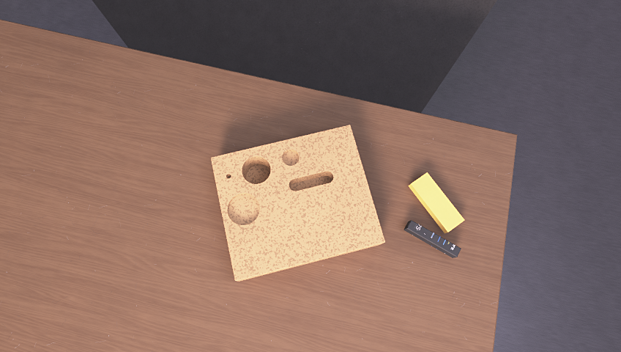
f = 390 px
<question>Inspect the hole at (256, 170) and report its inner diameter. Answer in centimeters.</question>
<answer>about 3.4 centimetres</answer>
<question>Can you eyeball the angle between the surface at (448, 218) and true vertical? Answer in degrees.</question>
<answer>about 90 degrees</answer>
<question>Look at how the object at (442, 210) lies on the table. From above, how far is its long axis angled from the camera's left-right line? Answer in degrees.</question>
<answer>about 56 degrees</answer>
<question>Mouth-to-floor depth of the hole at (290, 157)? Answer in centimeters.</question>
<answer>about 0.7 centimetres</answer>
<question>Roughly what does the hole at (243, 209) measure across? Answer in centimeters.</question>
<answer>about 3.7 centimetres</answer>
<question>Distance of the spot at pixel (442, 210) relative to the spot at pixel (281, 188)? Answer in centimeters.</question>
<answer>about 19.6 centimetres</answer>
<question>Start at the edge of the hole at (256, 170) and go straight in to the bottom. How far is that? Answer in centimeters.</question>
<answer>about 3.4 centimetres</answer>
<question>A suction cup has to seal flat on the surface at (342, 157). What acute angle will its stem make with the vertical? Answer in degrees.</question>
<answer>about 0 degrees</answer>
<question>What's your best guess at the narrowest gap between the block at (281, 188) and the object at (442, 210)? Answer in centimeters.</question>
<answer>about 5.6 centimetres</answer>
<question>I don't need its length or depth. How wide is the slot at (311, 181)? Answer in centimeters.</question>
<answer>about 1.5 centimetres</answer>
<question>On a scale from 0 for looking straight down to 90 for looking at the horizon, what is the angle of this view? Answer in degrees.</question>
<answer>about 15 degrees</answer>
